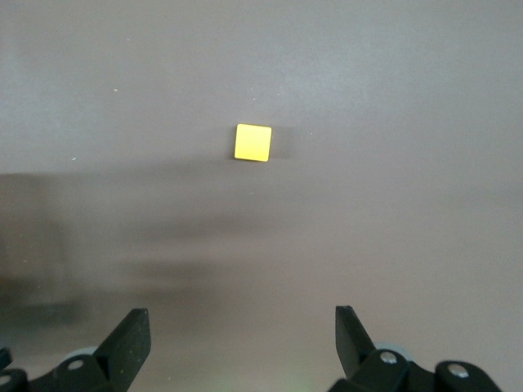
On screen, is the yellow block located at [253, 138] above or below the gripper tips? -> above
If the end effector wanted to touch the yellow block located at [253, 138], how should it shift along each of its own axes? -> left: 0.1cm, then up: 11.1cm, then forward: 32.7cm
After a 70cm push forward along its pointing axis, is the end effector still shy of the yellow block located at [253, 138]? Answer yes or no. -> no
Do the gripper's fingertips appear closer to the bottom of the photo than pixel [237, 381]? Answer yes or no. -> no
